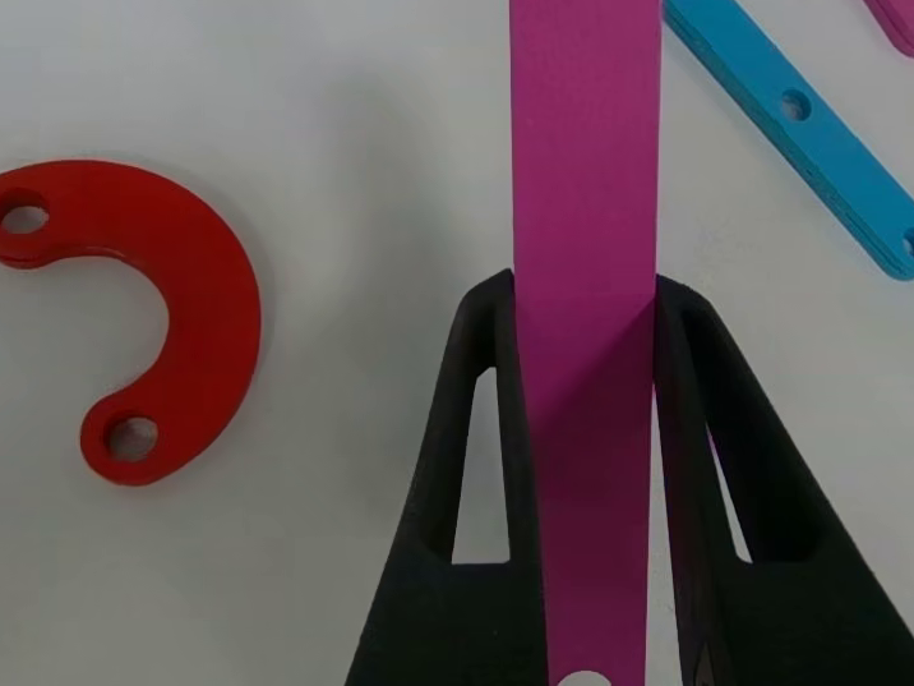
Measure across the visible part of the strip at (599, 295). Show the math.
Real size ≈ 1.9 cm
Edge pixels: (515, 295), (655, 295)
Size in pixels = 655 - 515 = 140 px
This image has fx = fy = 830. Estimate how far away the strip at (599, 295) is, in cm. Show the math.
Distance from the camera = focal length × real size / size in pixels = 830 × 1.9 / 140 = 11.3 cm
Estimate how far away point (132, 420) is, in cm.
16.4
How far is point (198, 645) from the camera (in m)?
0.16
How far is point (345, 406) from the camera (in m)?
0.18
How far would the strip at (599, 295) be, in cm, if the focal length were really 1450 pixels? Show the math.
Distance from the camera = focal length × real size / size in pixels = 1450 × 1.9 / 140 = 19.7 cm
